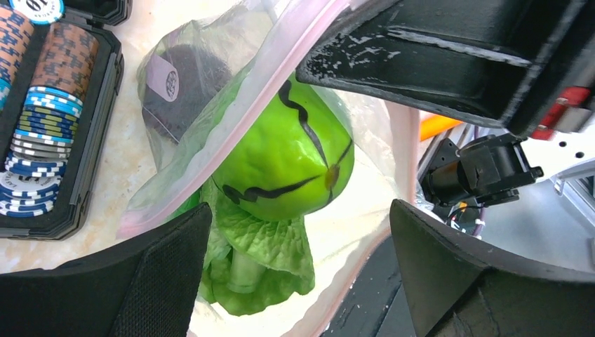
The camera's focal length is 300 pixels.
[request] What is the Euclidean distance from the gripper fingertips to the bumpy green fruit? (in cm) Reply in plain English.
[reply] Distance is 2.5 cm.
